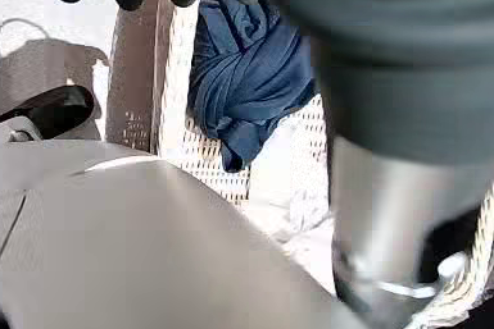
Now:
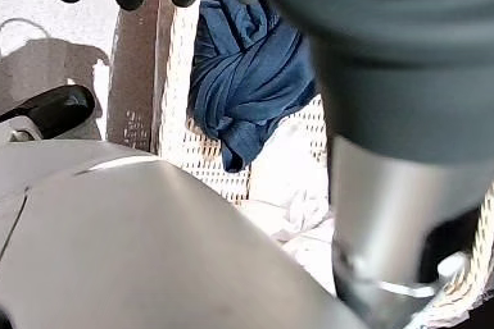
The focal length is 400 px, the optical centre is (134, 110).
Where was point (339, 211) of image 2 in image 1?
on the gripper
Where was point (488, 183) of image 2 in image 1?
on the gripper
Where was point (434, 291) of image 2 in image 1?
on the gripper
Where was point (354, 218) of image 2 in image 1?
on the gripper
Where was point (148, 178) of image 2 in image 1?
on the gripper
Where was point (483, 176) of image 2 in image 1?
on the gripper
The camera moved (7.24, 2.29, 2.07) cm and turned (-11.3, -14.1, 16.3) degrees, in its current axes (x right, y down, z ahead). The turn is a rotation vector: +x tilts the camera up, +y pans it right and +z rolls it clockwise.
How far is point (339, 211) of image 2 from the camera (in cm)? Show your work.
Same point in image 1: it moves with the camera, so can't triangulate
Depth ≈ 7.8 cm
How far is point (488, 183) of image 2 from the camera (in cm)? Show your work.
Same point in image 1: it moves with the camera, so can't triangulate
Depth ≈ 6.5 cm
